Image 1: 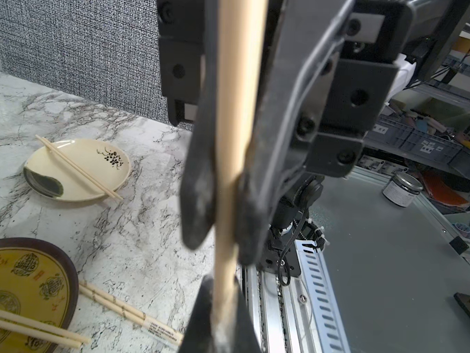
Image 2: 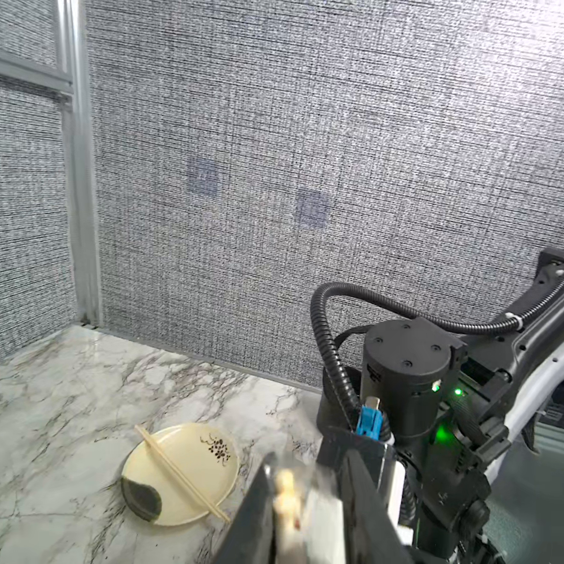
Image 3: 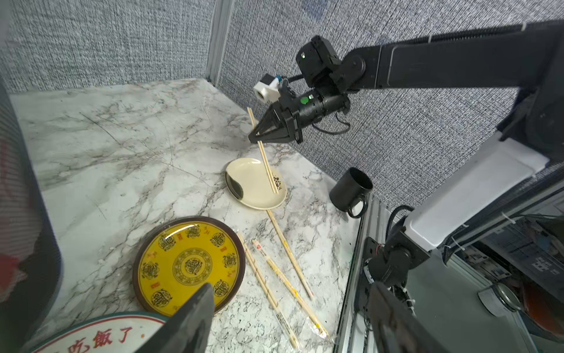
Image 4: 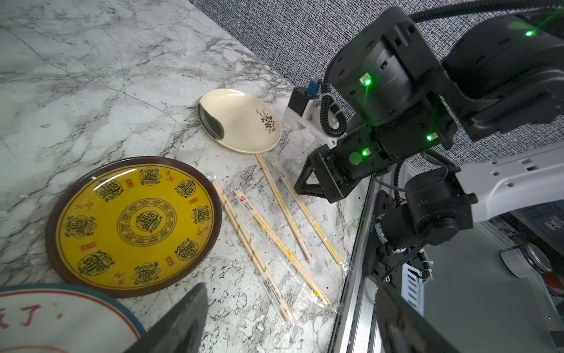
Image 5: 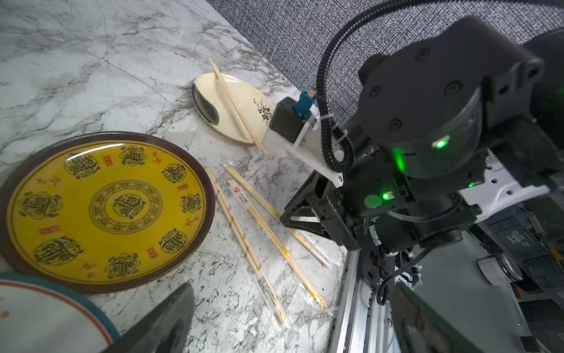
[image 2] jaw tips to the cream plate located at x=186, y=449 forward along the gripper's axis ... 10.0 inches.
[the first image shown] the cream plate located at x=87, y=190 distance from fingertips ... 12.9 inches.
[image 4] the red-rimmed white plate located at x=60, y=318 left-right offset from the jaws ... 6.8 inches left.
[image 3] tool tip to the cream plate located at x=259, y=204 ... 13.5 inches.
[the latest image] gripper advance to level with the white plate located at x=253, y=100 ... 13.3 inches.
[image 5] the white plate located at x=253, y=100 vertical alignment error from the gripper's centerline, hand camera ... 1.7 inches up.
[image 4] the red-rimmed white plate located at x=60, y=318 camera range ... 5.8 inches.
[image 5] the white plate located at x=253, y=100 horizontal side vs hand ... Left.
